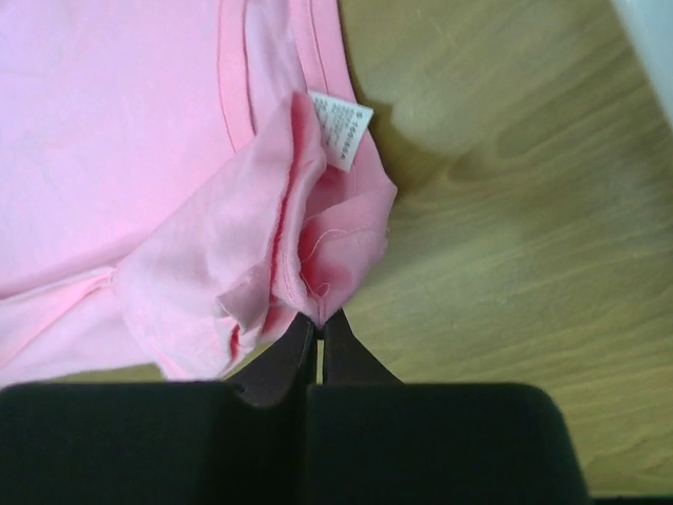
The z-distance from the camera to the white neck label at pixel <341, 127> is 20.3cm.
Measured in 3D, the distance from the point at <23, 286> to the white neck label at pixel <341, 127> is 42.2cm.
Measured from the camera, the point at <23, 286> is 43.6cm away.
The camera is separated from the point at <404, 103> by 19.1cm.
The camera sees the point at <594, 107> at a depth of 15.9cm.
Going straight from the point at <594, 107> to the point at <382, 237> covers 9.6cm.
